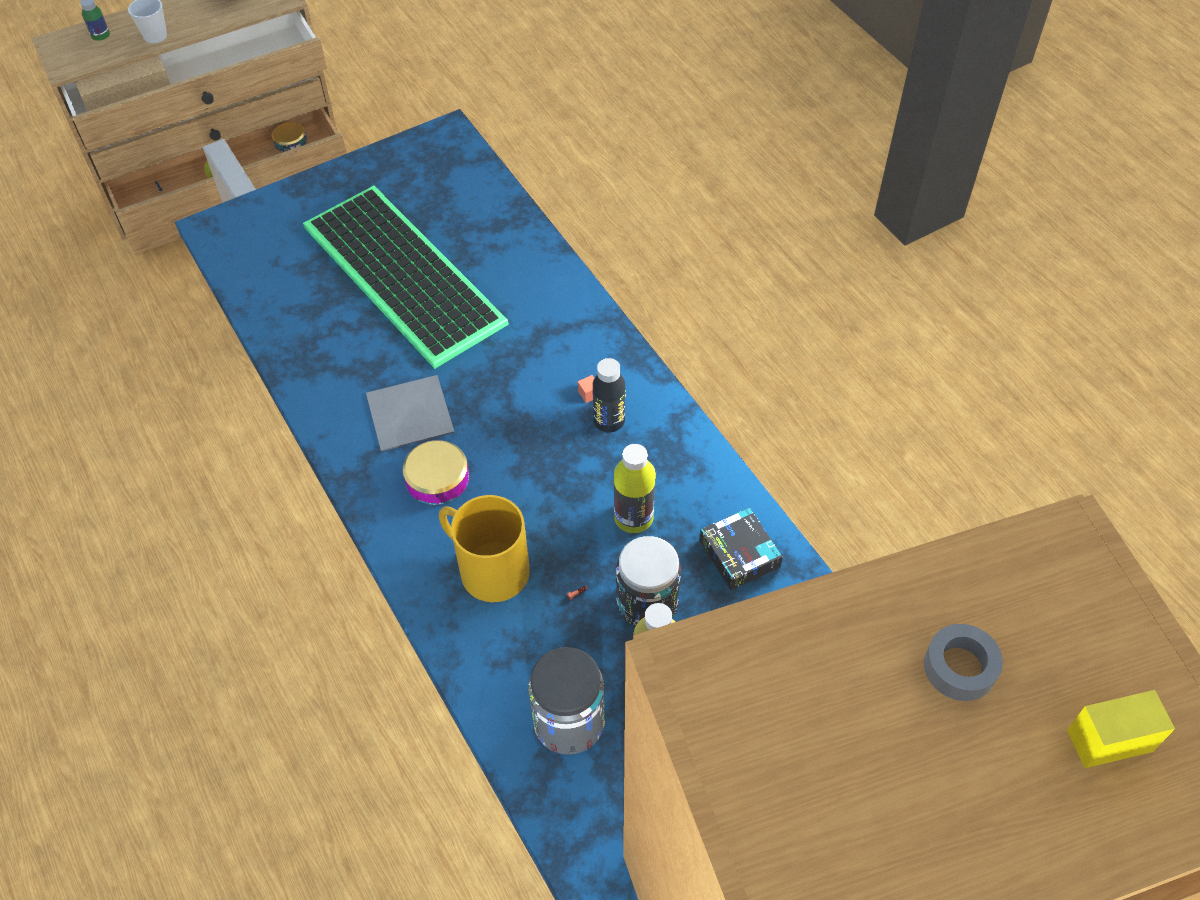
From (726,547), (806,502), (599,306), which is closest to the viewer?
(726,547)

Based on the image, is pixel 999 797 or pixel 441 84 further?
pixel 441 84

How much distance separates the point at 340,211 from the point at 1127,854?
147.8cm

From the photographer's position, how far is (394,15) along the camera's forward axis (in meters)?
3.751

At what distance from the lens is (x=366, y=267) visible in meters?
1.880

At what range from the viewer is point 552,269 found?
1896mm

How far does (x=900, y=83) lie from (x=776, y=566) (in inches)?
93.27

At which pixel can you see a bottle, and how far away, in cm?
(608, 396), 165.7 cm

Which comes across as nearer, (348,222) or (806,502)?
(348,222)

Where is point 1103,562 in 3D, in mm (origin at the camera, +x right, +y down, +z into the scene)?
(394, 88, 985)

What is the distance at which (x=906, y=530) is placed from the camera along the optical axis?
8.929 ft

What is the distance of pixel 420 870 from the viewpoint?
7.619 ft

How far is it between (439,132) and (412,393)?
541 millimetres

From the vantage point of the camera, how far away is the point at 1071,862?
85.4 centimetres

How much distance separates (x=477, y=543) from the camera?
5.288 ft

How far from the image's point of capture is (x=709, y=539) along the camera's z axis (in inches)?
62.74

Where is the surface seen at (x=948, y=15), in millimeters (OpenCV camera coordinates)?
(741, -923, 2673)

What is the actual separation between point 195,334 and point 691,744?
2446 mm
